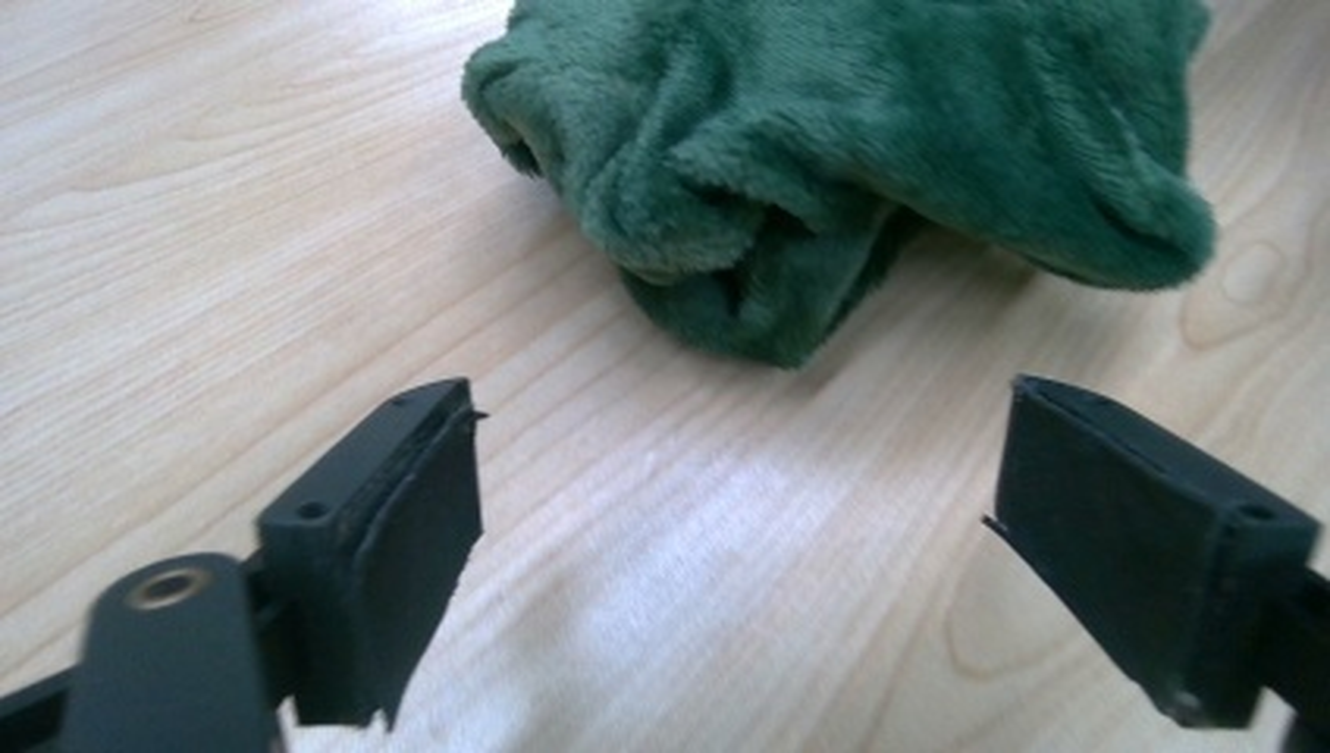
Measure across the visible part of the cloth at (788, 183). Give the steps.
Actual size ≈ 12.0 cm
Opposite edges: (550, 183), (1187, 183)
Size in the image = 1187 - 550 = 637 px
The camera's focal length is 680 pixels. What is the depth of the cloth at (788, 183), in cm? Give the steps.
Depth = focal length · actual size / size in the image = 680 · 12.0 / 637 = 12.8 cm
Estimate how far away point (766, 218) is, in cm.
13.7
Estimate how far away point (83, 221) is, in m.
0.178
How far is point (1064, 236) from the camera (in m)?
0.121
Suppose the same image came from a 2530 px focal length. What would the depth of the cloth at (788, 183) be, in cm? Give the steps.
Depth = focal length · actual size / size in the image = 2530 · 12.0 / 637 = 47.7 cm
